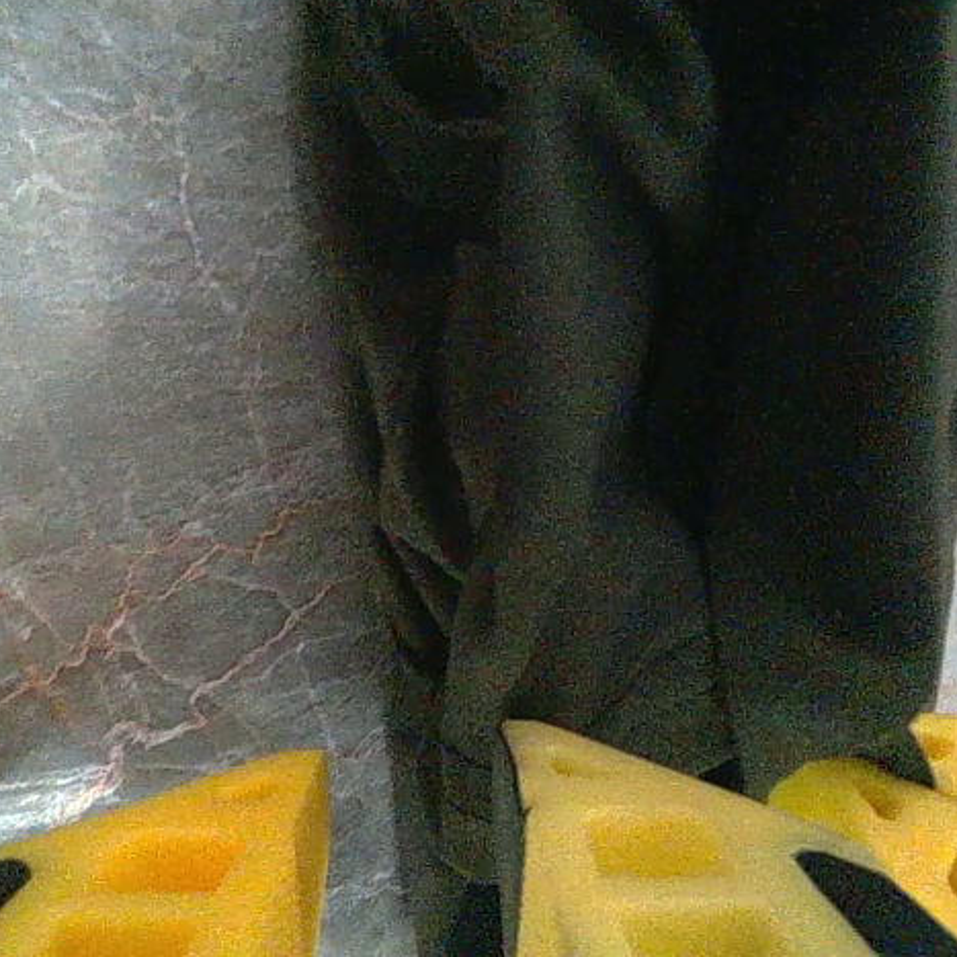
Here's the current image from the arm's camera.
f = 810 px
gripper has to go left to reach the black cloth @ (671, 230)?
nope
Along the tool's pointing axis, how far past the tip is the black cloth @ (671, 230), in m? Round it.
0.02
